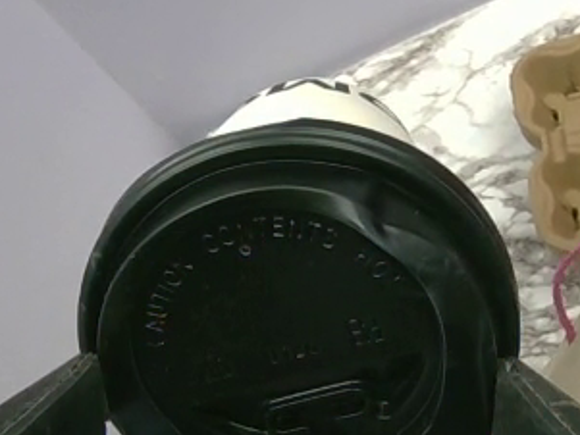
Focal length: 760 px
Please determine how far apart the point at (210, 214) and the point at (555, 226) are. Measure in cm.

50.7 centimeters

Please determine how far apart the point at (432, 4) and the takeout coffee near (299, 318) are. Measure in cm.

74.3 centimeters

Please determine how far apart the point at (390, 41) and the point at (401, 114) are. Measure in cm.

10.6 centimeters

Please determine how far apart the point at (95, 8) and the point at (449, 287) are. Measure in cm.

70.5 centimeters

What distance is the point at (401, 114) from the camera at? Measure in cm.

79.6 centimeters

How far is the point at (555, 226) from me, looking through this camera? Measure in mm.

588 millimeters

